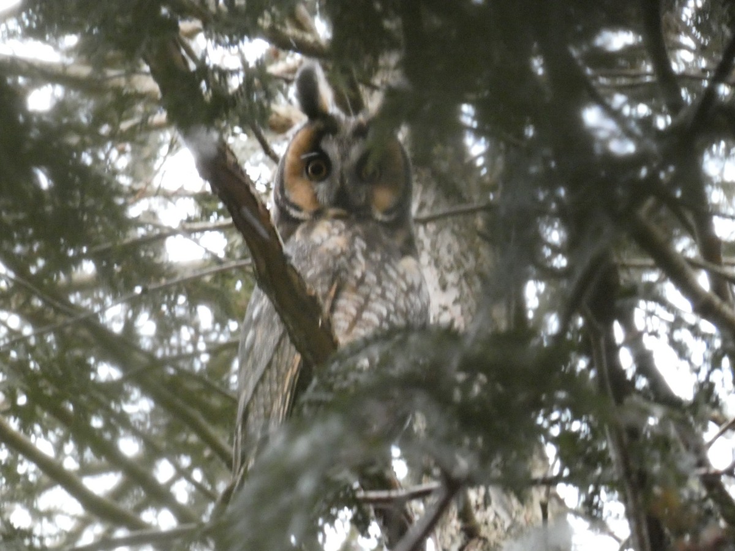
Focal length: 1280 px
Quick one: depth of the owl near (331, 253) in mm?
1095
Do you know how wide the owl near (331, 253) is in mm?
132
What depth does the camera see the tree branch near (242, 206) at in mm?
800
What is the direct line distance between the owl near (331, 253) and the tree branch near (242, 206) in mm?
300
